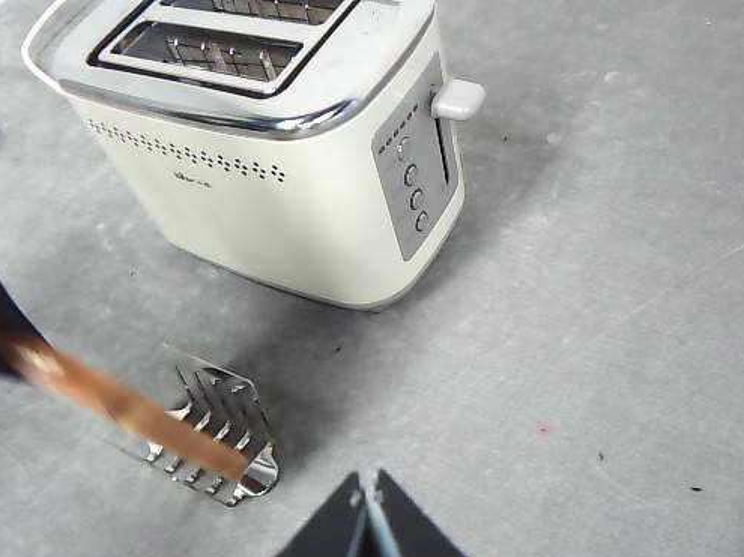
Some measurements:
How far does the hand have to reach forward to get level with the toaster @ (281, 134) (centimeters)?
27.7 cm or so.
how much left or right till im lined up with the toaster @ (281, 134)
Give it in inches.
Roughly 1.8 in left for the toaster @ (281, 134).
